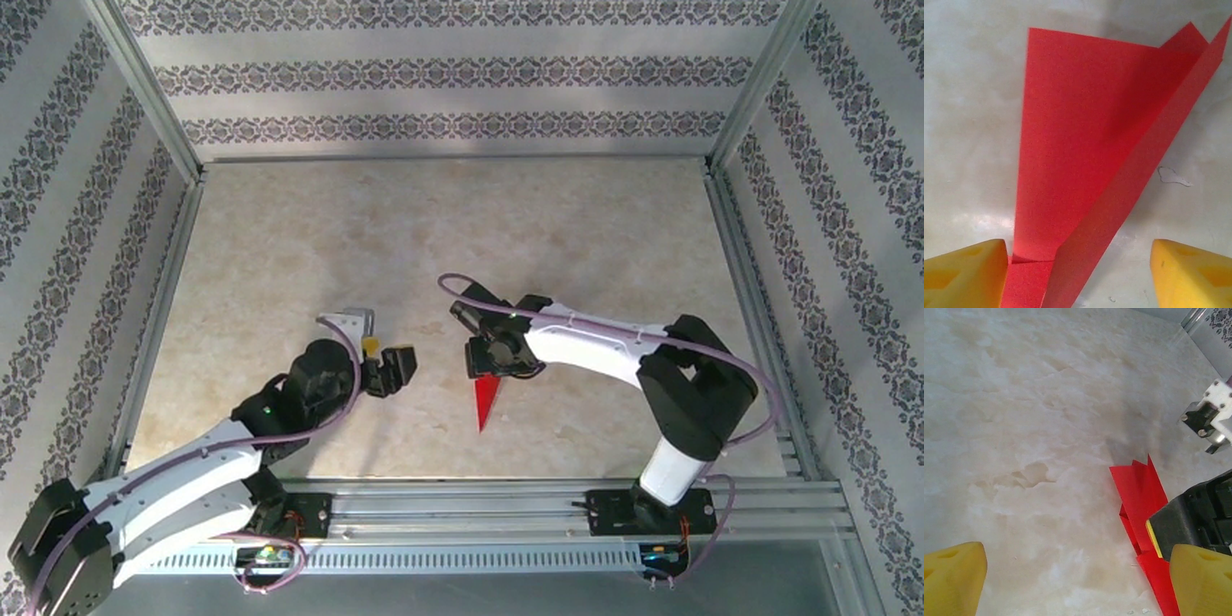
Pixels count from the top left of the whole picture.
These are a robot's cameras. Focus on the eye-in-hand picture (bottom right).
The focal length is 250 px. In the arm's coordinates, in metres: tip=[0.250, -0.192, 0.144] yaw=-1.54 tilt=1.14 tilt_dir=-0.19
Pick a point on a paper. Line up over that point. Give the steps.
Paper: at (1139, 491)
Going straight down, the gripper lands at: (1000, 602)
Offset right in the image ~ 0.138 m
Offset up in the image ~ 0.125 m
Image right, in the arm's axes = (cos(yaw), sin(yaw)) = (cos(-1.54), sin(-1.54)) = (0.031, -1.000)
Image up, in the arm's axes = (-sin(yaw), cos(yaw)) = (1.000, 0.031)
Move = offset right * image right + offset up * image up = 0.138 * (0.031, -1.000) + 0.125 * (1.000, 0.031) = (0.129, -0.134) m
Target = tip + move = (0.250, -0.192) + (0.129, -0.134) = (0.379, -0.326) m
Distance to move = sqrt(0.129**2 + (-0.134)**2) = 0.186 m
Lined up already (within 0.02 m)? 0.186 >= 0.02, so no
